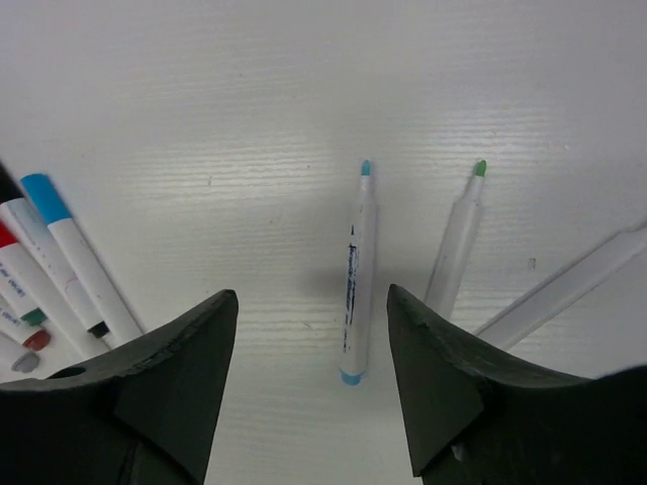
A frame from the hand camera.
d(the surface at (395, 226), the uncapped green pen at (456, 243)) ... 0.03 m.
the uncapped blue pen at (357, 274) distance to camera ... 0.20 m.
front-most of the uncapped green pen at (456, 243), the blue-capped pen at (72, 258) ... The uncapped green pen.
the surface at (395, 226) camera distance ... 0.20 m.
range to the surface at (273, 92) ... 0.20 m.
